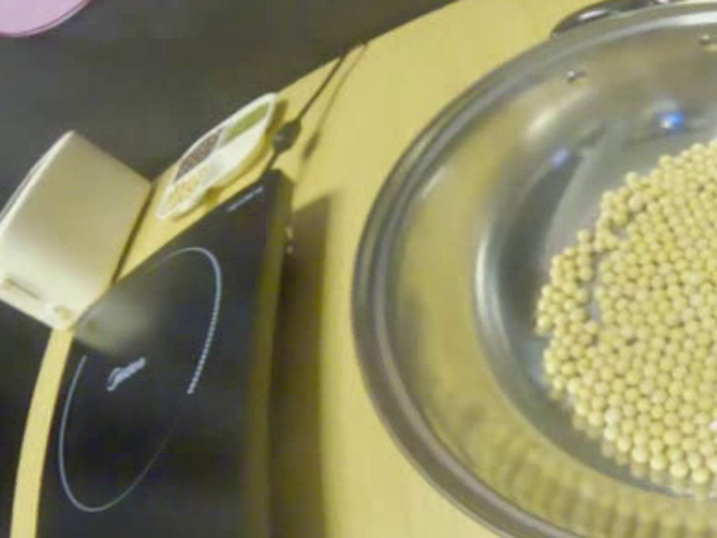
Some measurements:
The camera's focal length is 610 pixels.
Question: Please give distance of pixel 505,305 from pixel 534,78. I need it in centimeters.
Answer: That's roughly 13.2 centimeters.

Question: what is distance of pixel 453,341 to the camera
I need it in centimeters.
Answer: I'd estimate 23.5 centimeters.

Question: Along the viewing direction, how far away is pixel 156,453? I need it in centimeters.
Answer: Its depth is about 30.7 centimeters.

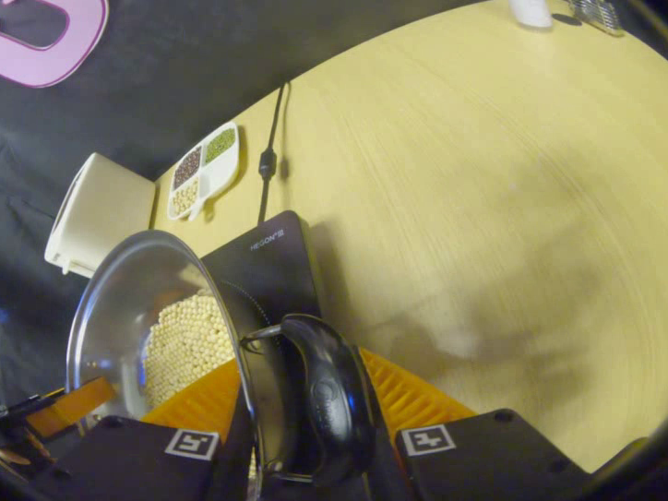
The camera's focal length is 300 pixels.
Question: Please give distance of pixel 417,349 from pixel 358,268. I need it in centimeters.
Answer: That's roughly 9.1 centimeters.

Question: what is distance of pixel 283,171 to the camera
I need it in centimeters.
Answer: I'd estimate 34.5 centimeters.

Question: Along the viewing direction, how far away is pixel 417,349? I need it in centimeters.
Answer: Its depth is about 20.2 centimeters.

